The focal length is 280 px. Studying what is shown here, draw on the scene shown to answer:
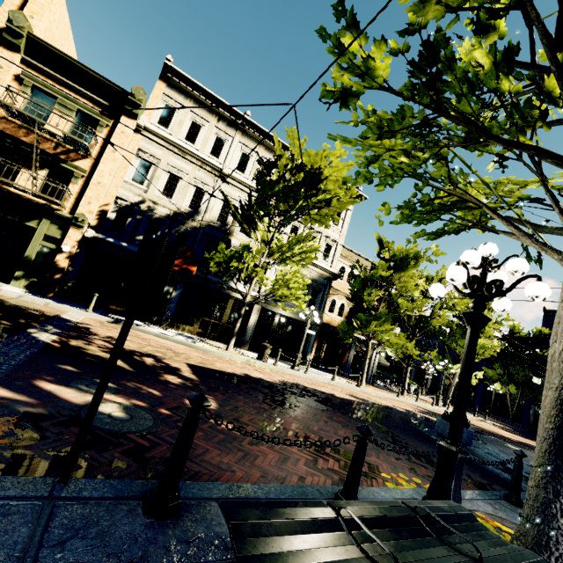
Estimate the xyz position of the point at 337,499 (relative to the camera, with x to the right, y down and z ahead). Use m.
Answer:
(0.61, 2.37, 3.06)

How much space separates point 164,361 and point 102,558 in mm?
6779

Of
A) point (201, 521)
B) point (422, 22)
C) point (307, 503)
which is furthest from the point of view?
point (422, 22)

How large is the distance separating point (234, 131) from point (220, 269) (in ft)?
32.5

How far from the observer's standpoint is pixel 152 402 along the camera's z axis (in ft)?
15.4

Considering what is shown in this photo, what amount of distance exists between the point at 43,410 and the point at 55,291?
12.9 meters

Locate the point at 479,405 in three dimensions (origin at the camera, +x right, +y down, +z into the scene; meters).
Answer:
(25.81, 16.08, 36.62)

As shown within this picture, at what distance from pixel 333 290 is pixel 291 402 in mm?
14907

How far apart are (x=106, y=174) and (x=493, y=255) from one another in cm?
1655

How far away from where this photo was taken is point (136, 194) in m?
15.5

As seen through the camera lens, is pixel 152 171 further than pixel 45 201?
Yes

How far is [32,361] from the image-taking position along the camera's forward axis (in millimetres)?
4844

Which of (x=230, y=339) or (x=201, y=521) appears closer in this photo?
(x=201, y=521)

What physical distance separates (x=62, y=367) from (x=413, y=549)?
18.9ft

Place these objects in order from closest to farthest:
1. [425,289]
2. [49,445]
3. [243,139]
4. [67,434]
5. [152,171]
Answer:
1. [49,445]
2. [67,434]
3. [152,171]
4. [243,139]
5. [425,289]

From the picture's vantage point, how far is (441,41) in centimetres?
345

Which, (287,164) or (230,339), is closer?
(287,164)

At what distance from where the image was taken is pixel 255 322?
1844cm

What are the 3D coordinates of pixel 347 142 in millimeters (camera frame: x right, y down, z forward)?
(1272, -2707, 5465)

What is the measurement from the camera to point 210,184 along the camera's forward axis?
1747cm

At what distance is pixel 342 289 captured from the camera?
22.6m

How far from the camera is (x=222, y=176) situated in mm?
17656

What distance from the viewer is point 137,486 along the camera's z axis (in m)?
2.33
